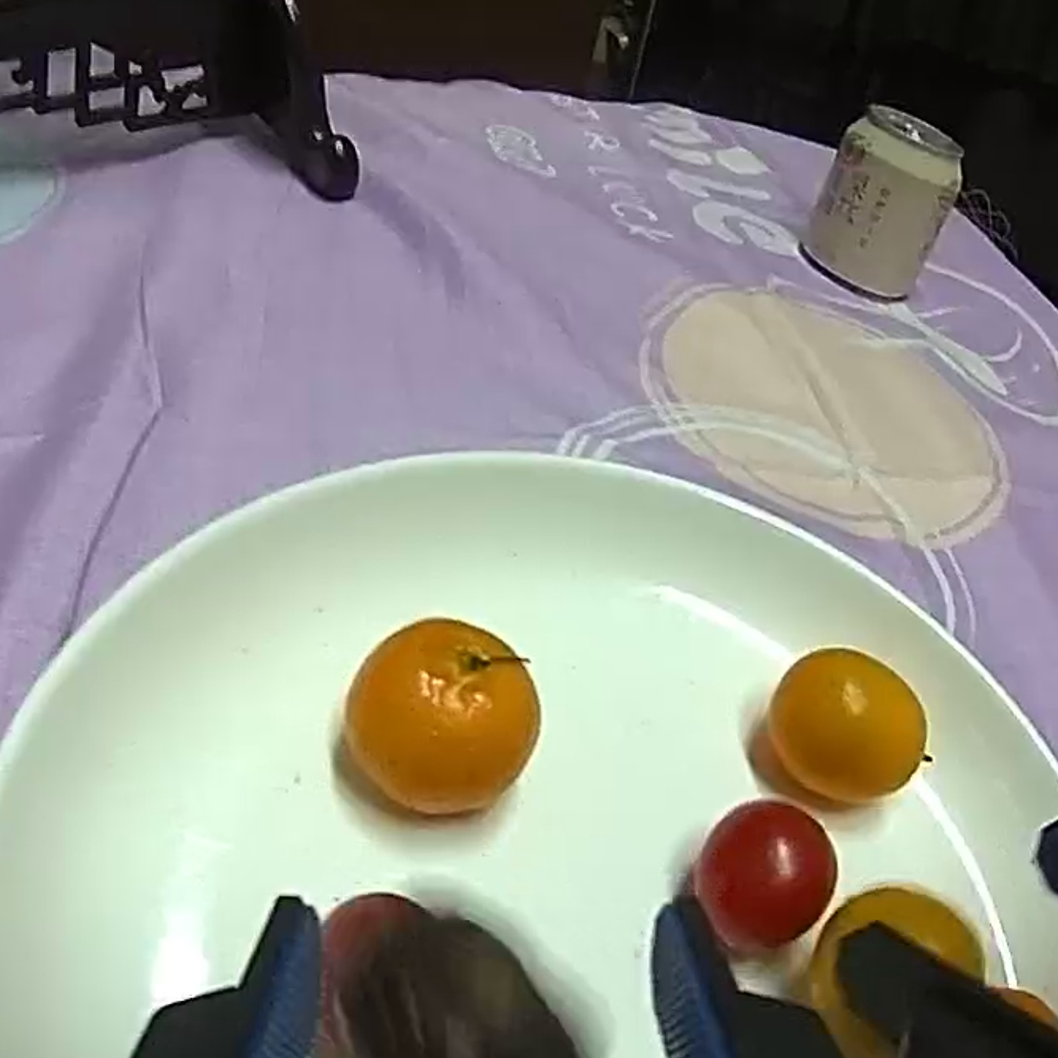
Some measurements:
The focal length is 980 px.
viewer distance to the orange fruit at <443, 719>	19.0 centimeters
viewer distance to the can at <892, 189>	40.2 centimeters
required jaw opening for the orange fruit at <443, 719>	3.9 centimeters
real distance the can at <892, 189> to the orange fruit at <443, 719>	38.3 centimeters
